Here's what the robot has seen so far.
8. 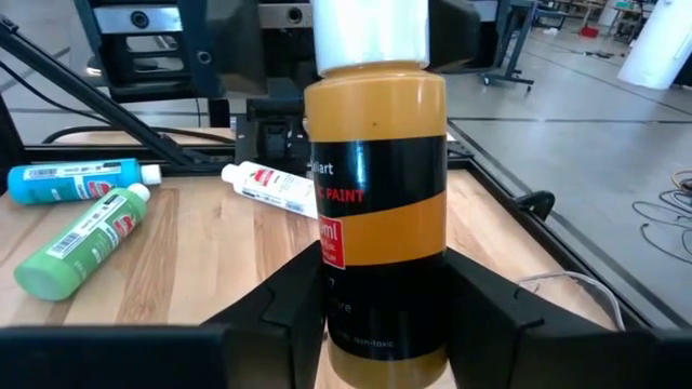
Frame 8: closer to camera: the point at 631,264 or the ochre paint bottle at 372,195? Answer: ochre paint bottle at 372,195
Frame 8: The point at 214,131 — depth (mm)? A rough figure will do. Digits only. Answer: 684
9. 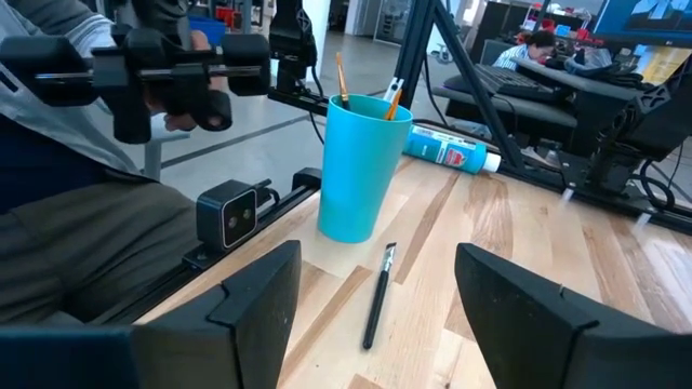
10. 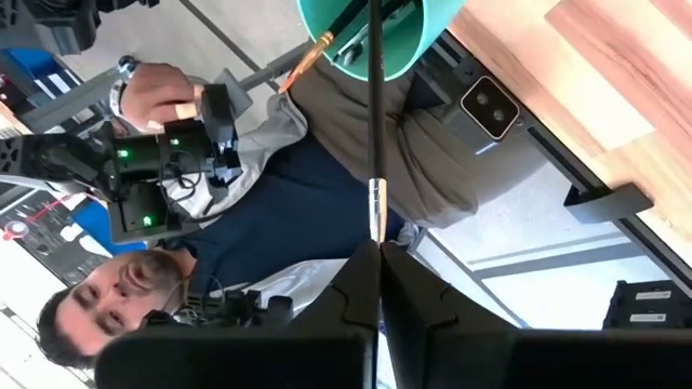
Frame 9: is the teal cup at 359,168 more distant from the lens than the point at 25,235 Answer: no
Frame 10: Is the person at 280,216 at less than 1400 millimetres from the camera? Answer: yes
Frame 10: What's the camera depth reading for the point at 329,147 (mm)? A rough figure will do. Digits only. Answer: 722
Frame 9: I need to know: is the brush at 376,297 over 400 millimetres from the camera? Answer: no
